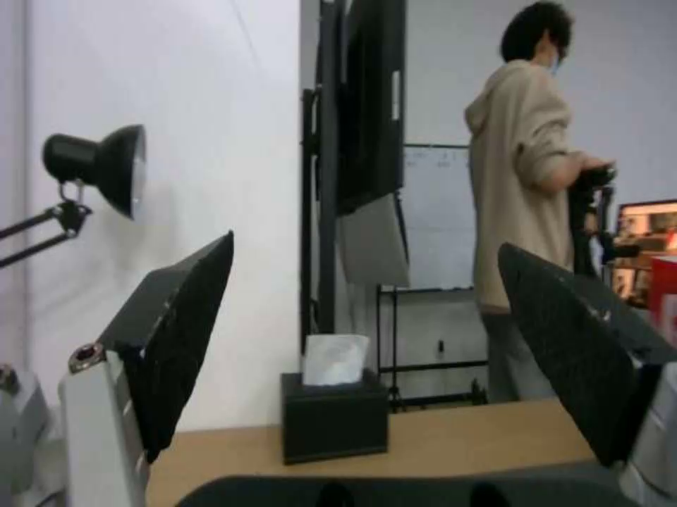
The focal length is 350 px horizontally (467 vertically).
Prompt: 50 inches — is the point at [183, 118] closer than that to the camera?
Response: yes

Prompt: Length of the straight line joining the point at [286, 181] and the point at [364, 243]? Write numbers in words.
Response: fifty inches

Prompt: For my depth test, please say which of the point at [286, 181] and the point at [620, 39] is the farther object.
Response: the point at [620, 39]

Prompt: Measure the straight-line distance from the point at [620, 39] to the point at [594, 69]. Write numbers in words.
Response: fourteen inches

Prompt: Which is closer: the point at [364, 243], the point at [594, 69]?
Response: the point at [364, 243]

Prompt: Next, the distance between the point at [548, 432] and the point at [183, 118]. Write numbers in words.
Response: thirty-seven inches

